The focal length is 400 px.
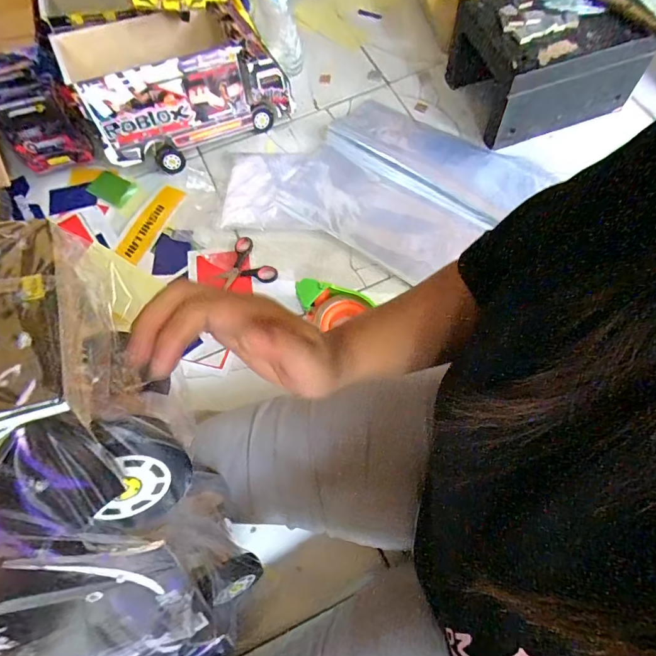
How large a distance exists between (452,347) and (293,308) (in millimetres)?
367

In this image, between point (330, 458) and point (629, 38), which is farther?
point (629, 38)

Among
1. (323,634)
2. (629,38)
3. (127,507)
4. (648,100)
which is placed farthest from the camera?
(648,100)

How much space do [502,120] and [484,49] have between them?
126 mm

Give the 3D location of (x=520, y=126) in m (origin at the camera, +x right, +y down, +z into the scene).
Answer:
(0.347, -0.354, 0.736)

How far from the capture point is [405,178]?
0.74 m

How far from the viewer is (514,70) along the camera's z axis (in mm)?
677

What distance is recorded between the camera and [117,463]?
18.2cm

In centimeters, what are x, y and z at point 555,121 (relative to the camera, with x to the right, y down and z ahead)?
(42.2, -37.3, 75.4)

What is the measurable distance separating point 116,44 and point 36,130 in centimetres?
19.1

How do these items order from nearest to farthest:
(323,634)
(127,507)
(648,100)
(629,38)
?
(127,507) < (323,634) < (629,38) < (648,100)

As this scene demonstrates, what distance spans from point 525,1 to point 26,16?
856 mm

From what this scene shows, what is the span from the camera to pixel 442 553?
341mm

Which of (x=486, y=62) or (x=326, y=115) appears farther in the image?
(x=326, y=115)

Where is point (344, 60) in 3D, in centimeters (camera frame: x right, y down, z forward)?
(4.1, -53.7, 88.7)

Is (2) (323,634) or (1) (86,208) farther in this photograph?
(1) (86,208)

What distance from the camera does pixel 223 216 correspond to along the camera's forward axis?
742 millimetres

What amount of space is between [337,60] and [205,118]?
0.33m

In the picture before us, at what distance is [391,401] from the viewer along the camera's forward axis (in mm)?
383

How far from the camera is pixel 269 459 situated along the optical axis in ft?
1.37

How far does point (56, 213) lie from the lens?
79.4cm

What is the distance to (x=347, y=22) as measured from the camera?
92.6 cm

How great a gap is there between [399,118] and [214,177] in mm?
366
